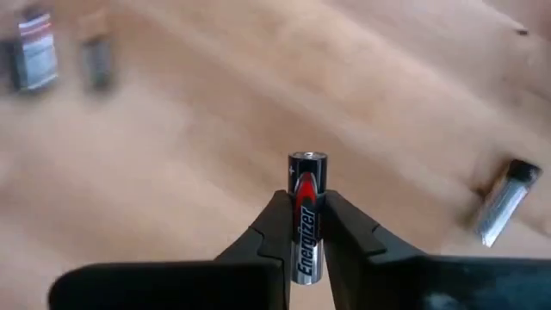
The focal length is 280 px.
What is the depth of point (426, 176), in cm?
16.9
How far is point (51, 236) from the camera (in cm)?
18.8
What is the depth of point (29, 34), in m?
0.172
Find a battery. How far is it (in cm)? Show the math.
Location: (513, 184)
Edge pixels: (478, 236), (528, 163)
Span in the image = √((528 - 478)² + (236 - 163)²) = 88 px
Actual span ≈ 5.1 cm
Depth = focal length × actual span / span in the image = 280 × 5.1 / 88 = 16.2 cm
